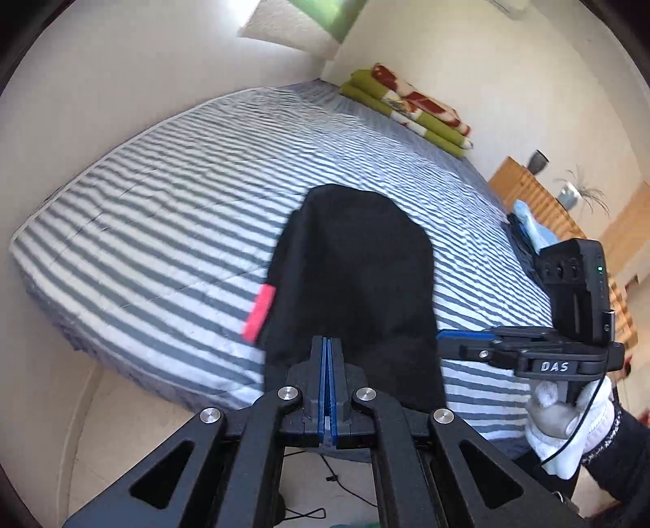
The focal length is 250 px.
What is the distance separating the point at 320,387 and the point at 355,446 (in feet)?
0.086

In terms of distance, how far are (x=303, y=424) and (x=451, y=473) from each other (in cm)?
4.5

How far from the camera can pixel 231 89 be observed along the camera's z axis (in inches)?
26.82

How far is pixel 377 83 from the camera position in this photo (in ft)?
3.959

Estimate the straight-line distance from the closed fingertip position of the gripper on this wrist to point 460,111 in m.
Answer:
2.131

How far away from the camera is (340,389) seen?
8.1cm

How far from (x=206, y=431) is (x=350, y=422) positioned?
1.70 inches

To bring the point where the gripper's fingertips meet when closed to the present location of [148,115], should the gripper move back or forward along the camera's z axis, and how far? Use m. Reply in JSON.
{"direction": "forward", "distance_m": 0.259}

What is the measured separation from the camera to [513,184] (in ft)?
3.391

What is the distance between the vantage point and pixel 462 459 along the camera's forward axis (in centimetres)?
4.6

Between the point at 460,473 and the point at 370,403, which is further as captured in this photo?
the point at 370,403

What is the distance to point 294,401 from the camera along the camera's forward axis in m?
0.074

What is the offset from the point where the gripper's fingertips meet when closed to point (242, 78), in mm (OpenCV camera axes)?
(-326, -805, 566)

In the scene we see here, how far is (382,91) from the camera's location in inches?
48.32

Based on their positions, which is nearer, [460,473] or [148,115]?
[460,473]

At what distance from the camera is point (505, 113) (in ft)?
4.304

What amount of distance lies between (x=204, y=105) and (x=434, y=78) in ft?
5.505

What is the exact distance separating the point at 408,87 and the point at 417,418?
1.823m

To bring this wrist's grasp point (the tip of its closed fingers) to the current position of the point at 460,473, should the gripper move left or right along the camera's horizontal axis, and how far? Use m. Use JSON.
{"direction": "right", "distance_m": 0.033}

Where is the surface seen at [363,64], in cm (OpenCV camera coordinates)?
(26.4, -157.0, 132.6)

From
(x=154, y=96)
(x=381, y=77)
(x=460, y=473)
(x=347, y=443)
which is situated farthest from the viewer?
(x=381, y=77)

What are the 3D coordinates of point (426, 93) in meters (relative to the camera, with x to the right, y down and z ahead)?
(0.745, -1.399, 1.402)

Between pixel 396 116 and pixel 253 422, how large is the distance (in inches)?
66.93

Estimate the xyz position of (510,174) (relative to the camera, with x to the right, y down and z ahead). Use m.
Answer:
(1.053, -0.601, 1.066)

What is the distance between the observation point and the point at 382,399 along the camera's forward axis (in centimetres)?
7.3

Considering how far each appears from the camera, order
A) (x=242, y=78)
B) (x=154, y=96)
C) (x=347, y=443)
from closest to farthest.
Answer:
(x=347, y=443) → (x=154, y=96) → (x=242, y=78)

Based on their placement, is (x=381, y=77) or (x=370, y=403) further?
(x=381, y=77)
